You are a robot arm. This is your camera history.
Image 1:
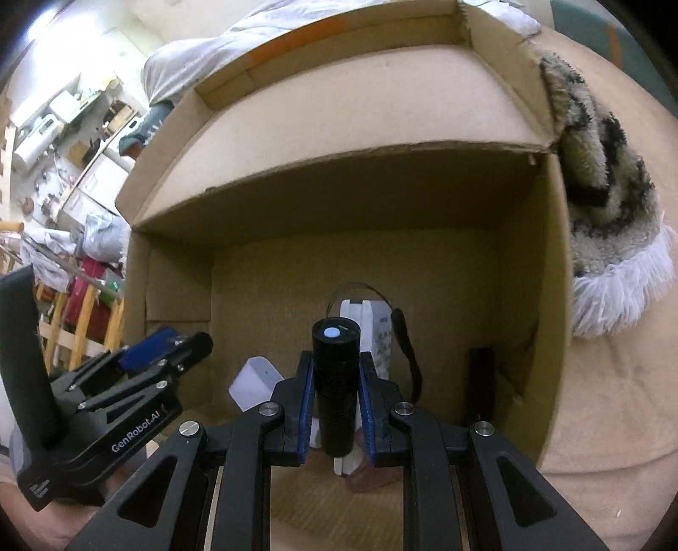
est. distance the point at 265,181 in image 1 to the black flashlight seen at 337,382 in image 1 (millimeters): 94
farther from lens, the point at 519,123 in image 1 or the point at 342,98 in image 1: point at 342,98 in image 1
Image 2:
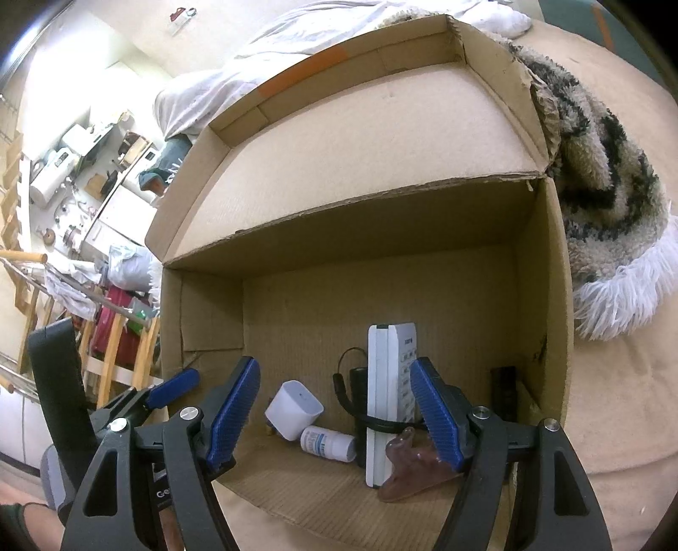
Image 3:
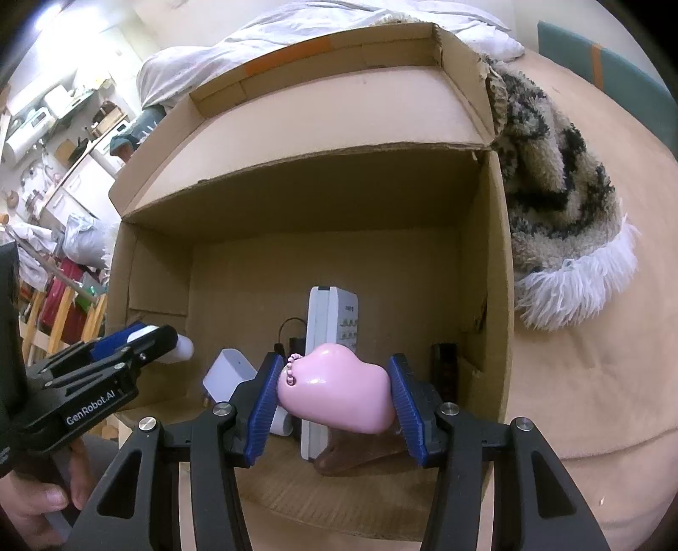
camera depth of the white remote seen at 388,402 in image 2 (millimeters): 150
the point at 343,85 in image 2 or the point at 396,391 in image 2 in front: point at 396,391 in image 2
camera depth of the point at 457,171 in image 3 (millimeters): 106
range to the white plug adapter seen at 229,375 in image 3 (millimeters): 201
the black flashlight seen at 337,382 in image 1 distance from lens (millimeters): 102
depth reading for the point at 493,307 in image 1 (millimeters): 152
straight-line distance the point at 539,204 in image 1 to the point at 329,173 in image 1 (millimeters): 88
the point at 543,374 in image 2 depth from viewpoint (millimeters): 86
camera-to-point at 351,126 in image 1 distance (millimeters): 95
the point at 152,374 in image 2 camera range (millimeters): 1240
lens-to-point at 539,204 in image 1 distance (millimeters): 76
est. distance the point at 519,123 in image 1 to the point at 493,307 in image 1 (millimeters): 119
